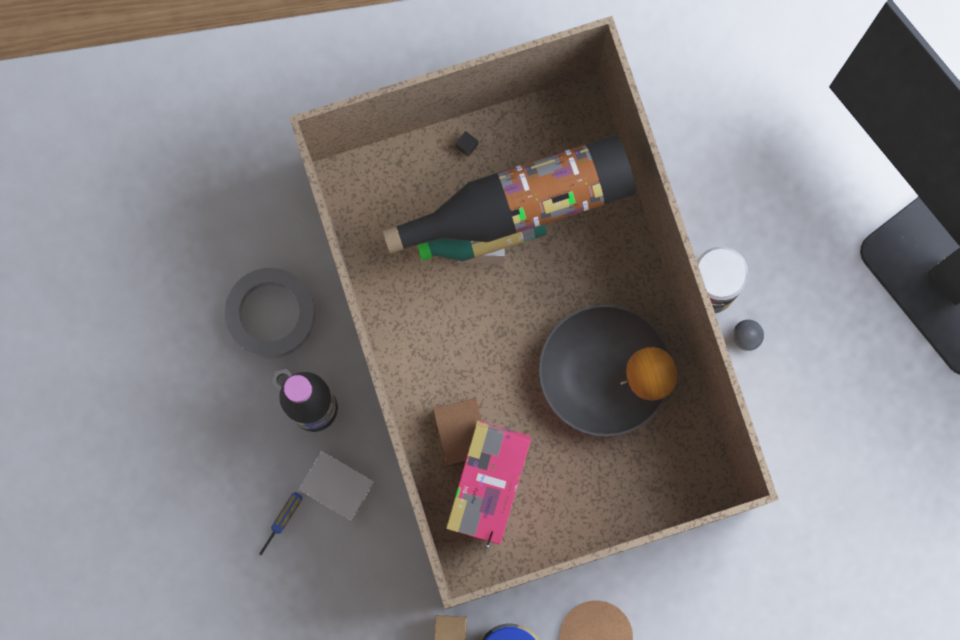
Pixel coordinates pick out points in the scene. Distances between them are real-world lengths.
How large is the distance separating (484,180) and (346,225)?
25.4cm

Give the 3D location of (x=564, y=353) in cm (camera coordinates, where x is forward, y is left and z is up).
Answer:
(249.2, -10.6, -4.2)

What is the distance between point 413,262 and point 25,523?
23.04 inches

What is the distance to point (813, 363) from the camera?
250.3 cm

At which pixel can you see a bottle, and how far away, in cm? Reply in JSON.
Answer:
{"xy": [308, 401], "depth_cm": 230.0}

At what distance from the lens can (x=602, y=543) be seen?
2.47 meters

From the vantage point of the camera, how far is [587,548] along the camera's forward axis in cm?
246.7

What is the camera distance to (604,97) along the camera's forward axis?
8.363ft

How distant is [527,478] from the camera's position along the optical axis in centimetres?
247.9

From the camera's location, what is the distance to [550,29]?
2.56m

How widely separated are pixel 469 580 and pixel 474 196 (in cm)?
48.6

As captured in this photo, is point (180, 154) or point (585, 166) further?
point (180, 154)

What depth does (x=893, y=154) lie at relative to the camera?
2.41 meters

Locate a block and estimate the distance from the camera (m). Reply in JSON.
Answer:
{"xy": [467, 143], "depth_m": 2.519}

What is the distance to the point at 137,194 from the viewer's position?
2534 millimetres

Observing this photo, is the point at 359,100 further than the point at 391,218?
No

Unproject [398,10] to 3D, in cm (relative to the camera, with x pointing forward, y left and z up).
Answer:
(256.9, 10.6, 40.1)

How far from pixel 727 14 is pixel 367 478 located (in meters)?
0.76
